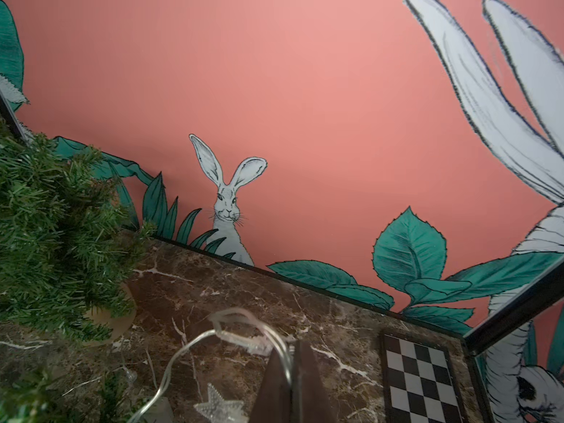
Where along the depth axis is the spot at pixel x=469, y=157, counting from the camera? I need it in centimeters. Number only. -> 39.4
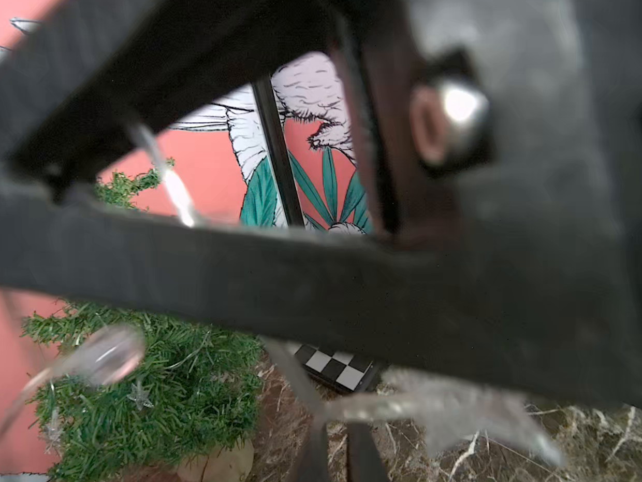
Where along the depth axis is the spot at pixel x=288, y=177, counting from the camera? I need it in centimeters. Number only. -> 79.5
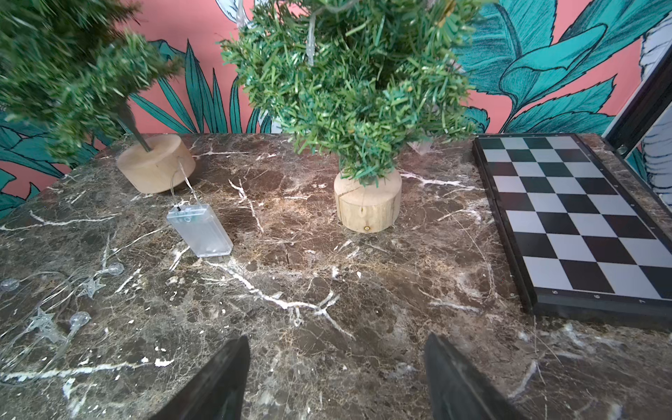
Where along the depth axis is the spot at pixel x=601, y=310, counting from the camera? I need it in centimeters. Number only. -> 20.8
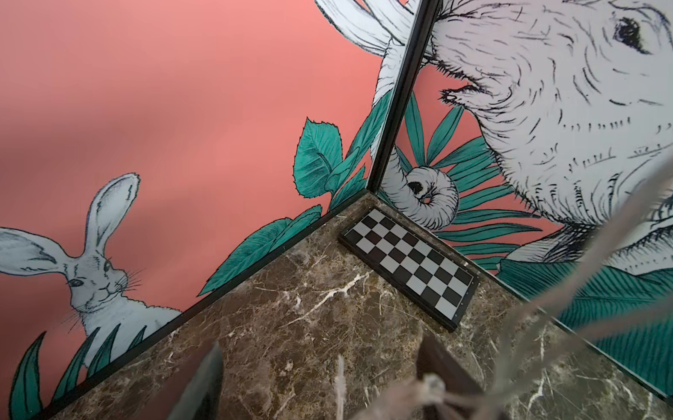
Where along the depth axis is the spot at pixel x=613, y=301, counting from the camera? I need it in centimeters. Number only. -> 61.3
